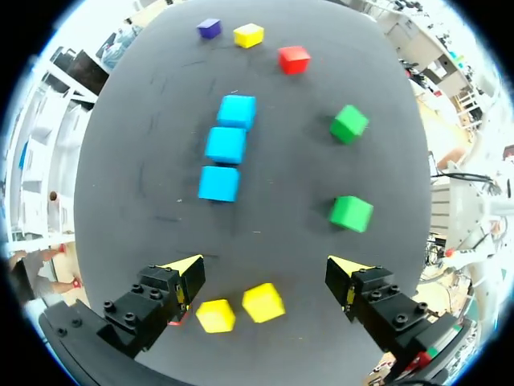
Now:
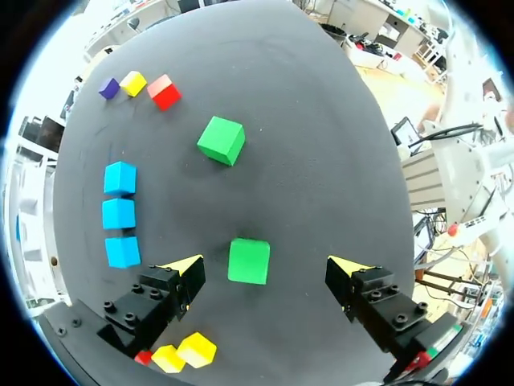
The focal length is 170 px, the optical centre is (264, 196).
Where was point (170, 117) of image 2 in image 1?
[295, 84]
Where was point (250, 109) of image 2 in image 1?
[360, 110]
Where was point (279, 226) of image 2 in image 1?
[367, 199]
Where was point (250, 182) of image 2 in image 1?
[356, 162]
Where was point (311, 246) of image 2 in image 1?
[380, 220]
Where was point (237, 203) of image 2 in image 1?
[346, 173]
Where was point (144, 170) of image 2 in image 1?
[264, 117]
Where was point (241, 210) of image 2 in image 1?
[348, 179]
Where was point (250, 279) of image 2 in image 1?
[358, 228]
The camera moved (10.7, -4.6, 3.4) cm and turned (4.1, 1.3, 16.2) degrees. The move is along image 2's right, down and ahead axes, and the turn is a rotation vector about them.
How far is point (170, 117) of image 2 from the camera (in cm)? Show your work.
Match in image 1: (295, 84)
Lens distortion: too large to triangulate
Depth by eye ≈ 16.4 cm
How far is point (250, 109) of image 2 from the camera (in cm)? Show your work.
Match in image 1: (360, 110)
Lens distortion: too large to triangulate
Depth by eye ≈ 16.6 cm
